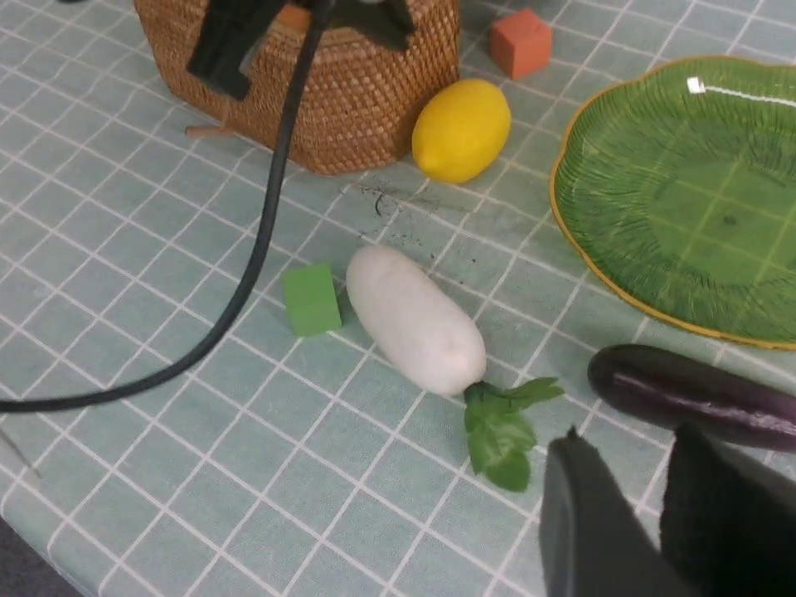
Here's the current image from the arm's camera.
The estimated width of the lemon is 81 mm.
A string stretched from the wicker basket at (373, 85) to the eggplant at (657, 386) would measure 277 mm.
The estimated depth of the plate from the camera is 557 mm.
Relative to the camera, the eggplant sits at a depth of 441 mm.
